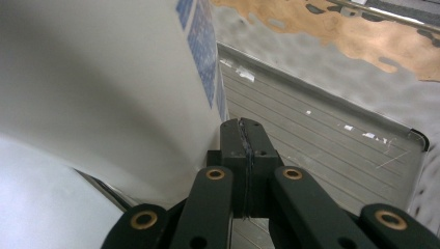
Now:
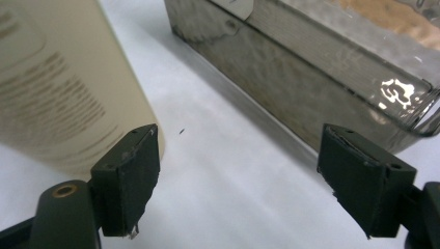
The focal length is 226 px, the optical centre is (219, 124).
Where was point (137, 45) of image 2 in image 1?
[12, 161]
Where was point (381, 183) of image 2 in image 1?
on the gripper
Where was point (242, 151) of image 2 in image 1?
out of view
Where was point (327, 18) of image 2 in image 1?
[268, 56]
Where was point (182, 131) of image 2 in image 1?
out of view
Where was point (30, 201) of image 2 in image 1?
out of view
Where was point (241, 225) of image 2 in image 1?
out of view
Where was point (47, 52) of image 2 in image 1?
moved
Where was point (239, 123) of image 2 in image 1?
out of view
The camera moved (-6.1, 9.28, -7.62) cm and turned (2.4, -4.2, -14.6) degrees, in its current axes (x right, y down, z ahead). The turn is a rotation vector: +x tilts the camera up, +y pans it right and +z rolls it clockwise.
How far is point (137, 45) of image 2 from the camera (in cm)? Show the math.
Same point in image 1: (12, 161)
Lens distortion: small
Without the rotation = (12, 161) rotated by (-2.4, 4.2, 14.6) degrees = (36, 120)
Parallax in x = 36 − 137 = -101 px
Pixels from centre = 36 − 219 = -183 px
Depth = (focal length × move right − pixels from centre × move ahead) ÷ parallax = (226 × (-6.1) − (-183) × (-7.62)) ÷ (-101) = (-1378.6 − 1394.46) ÷ (-101) = -2773.06 ÷ (-101) = 27.5 cm
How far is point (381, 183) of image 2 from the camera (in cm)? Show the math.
Same point in image 1: it moves with the camera, so can't triangulate
Depth ≈ 6.5 cm
